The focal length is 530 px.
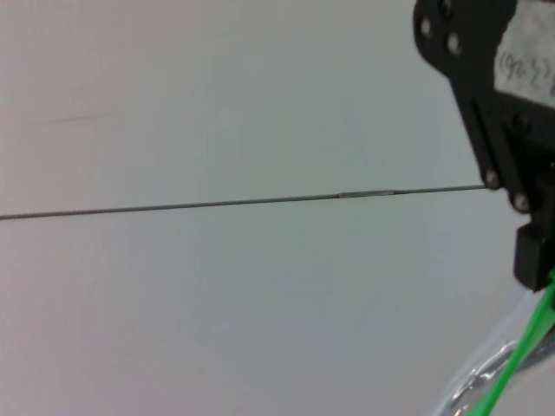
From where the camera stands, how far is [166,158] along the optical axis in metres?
0.459

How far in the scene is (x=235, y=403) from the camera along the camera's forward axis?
16.24 inches

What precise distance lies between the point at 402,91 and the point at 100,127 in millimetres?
265

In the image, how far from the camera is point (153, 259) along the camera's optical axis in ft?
1.457

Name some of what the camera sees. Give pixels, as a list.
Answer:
- zipper (520, 359)

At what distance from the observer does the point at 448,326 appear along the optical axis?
0.420m

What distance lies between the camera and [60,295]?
44.1cm

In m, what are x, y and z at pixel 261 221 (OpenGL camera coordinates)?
(-0.009, -0.009, -0.445)

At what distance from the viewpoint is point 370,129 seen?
453 millimetres

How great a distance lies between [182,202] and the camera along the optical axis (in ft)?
1.482

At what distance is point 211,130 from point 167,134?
38mm

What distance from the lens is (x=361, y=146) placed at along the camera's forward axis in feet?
1.481

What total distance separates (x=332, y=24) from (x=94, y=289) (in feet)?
1.005

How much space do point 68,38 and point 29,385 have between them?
0.300 metres

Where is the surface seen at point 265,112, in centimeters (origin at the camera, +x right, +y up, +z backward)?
(-0.5, 8.6, -46.1)
